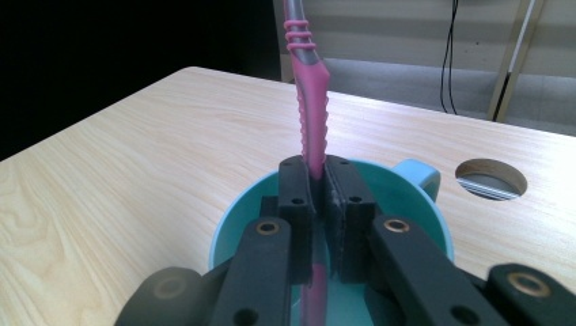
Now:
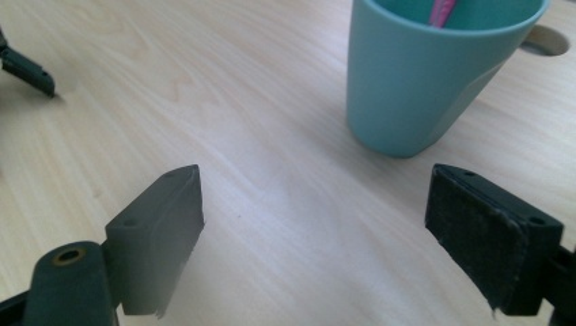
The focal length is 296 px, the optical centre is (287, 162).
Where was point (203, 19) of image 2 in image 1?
[132, 208]
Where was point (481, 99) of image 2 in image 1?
hidden
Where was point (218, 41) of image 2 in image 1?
[142, 237]
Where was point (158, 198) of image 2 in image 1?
on the gripper
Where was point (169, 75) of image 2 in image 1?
[77, 298]
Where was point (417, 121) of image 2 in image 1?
out of view
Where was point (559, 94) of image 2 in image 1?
[537, 256]
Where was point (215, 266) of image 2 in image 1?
out of view
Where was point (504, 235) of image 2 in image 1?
on the gripper
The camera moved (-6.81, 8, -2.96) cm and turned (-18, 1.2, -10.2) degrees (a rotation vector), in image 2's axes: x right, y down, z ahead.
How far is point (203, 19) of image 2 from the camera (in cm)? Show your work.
Match in image 1: (132, 208)
Lens distortion: small
With the camera's turn undone = (132, 208) rotated by (18, -1.2, 10.2) degrees = (124, 85)
Disparity in x = 124 - 203 = -79 px
Pixels from centre = 124 - 287 = -163 px
Depth = (focal length * move right - pixels from centre * move ahead) / disparity = (296 * (-6.81) - (-163) * (-2.96)) / (-79) = (-2015.76 - 482.48) / (-79) = -2498.24 / (-79) = 31.6 cm
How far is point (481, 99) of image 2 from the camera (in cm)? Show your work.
Match in image 1: hidden, so can't triangulate
Depth ≈ 23.5 cm
